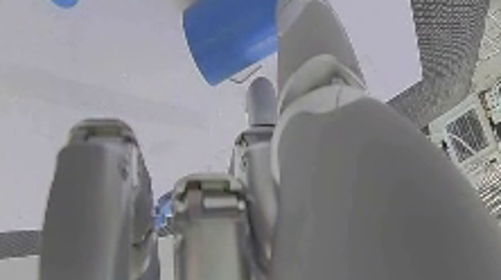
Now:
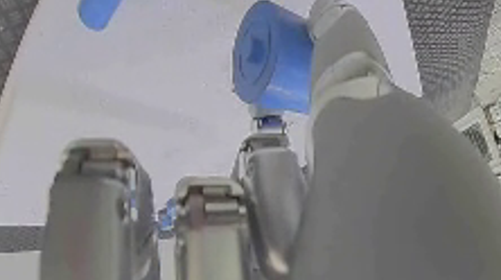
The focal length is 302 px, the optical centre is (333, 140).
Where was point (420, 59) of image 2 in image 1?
[421, 40]
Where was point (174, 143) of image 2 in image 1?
[161, 135]
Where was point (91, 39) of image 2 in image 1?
[61, 19]
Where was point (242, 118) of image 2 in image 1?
[231, 108]
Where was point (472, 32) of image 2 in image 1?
[474, 11]
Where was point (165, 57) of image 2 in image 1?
[146, 38]
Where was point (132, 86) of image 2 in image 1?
[110, 73]
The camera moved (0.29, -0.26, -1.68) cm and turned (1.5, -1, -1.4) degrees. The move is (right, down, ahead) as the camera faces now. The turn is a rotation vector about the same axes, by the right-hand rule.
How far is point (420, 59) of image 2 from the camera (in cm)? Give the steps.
Same point in image 1: (421, 40)
Lens distortion: too large to triangulate
Estimated depth ≈ 31.0 cm
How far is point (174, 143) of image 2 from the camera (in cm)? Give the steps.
Same point in image 1: (161, 135)
Lens distortion: too large to triangulate
Estimated depth ≈ 21.8 cm
